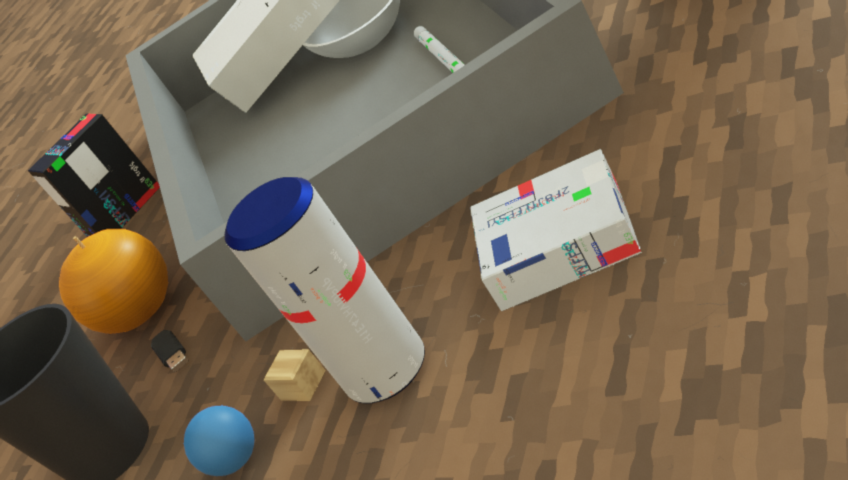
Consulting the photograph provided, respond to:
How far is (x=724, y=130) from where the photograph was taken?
0.65 metres

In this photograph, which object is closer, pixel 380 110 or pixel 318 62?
pixel 380 110

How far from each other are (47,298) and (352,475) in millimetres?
426

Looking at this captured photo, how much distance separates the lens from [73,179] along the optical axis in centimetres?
89.8

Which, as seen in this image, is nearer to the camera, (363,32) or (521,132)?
(521,132)

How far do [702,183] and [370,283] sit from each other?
0.653ft

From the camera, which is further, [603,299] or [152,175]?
[152,175]

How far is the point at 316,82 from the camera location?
954mm

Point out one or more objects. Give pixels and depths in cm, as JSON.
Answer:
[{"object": "box", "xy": [95, 176], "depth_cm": 91.2}, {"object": "bowl", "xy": [350, 21], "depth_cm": 99.2}]

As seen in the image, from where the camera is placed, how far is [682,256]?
59.0 centimetres

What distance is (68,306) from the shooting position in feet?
2.54

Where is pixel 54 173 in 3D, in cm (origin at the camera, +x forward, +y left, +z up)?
(88.6, 29.8, 5.4)

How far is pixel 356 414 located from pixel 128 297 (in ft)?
0.75

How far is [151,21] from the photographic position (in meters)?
1.29

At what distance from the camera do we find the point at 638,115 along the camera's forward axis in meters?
0.70

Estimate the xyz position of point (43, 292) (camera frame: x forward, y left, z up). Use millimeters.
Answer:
(917, 318, -44)

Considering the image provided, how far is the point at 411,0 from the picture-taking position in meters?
0.98

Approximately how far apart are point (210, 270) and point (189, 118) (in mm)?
370
